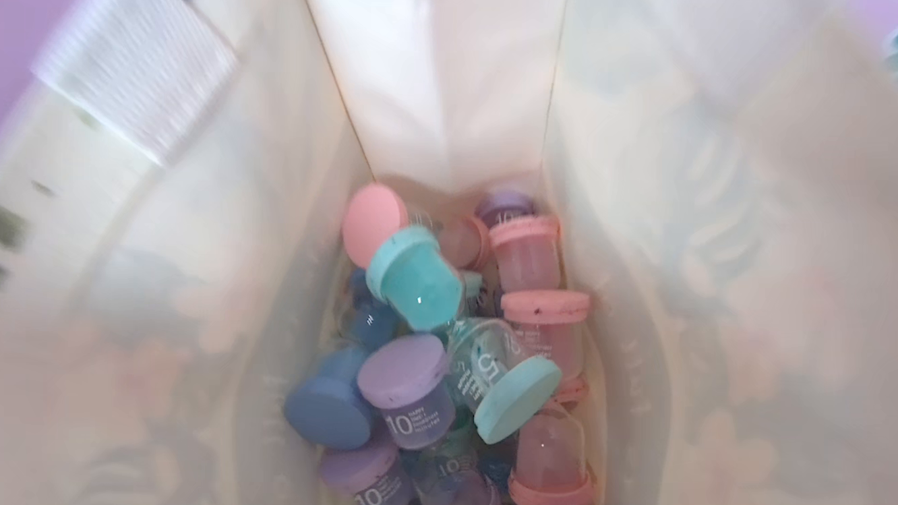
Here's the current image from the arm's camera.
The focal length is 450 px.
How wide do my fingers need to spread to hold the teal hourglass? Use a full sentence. Measured across, the teal hourglass comes to 3.7 cm.
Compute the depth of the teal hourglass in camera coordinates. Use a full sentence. The teal hourglass lies at roughly 22.1 cm from the camera.
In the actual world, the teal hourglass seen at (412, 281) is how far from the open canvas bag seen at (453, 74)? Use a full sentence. The real-world distance between the teal hourglass and the open canvas bag is approximately 8.9 cm.
